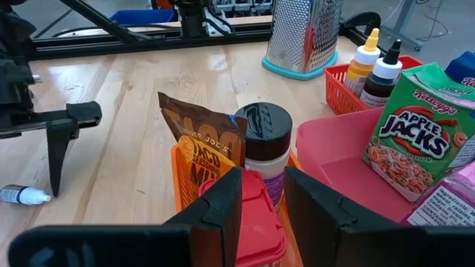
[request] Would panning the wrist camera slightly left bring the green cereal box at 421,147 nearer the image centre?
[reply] No
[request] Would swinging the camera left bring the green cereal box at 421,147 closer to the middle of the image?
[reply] No
